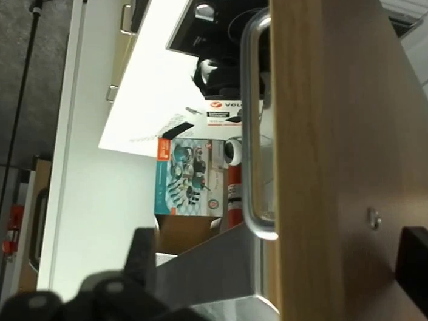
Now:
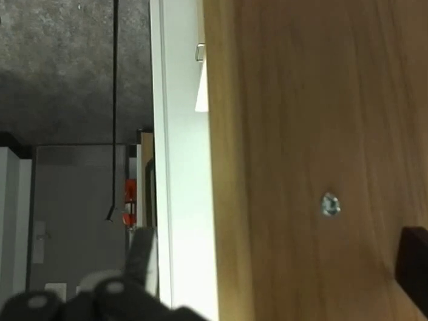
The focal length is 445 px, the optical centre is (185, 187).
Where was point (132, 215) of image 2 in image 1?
[13, 243]
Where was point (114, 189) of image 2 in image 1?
out of view
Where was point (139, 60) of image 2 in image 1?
[48, 87]
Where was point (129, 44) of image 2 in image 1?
[40, 70]
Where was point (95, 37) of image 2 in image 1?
[5, 56]
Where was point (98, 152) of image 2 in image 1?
out of view
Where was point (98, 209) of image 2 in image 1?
out of view
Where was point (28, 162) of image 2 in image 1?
out of view
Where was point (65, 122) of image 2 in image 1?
out of view
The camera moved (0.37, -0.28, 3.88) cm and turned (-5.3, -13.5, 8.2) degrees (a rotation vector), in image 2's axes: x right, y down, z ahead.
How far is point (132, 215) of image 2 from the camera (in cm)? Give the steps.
Same point in image 1: (13, 243)
Lens distortion: small
Corrected for the turn = (13, 243) rotated by (5.3, 13.5, -8.2) degrees = (132, 215)
Disparity in x = 132 − 132 = 0 px, too small to triangulate
Estimated depth ≈ 354.1 cm
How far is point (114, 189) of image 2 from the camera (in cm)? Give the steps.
Same point in image 1: out of view, so can't triangulate
Estimated depth ≈ 355.6 cm
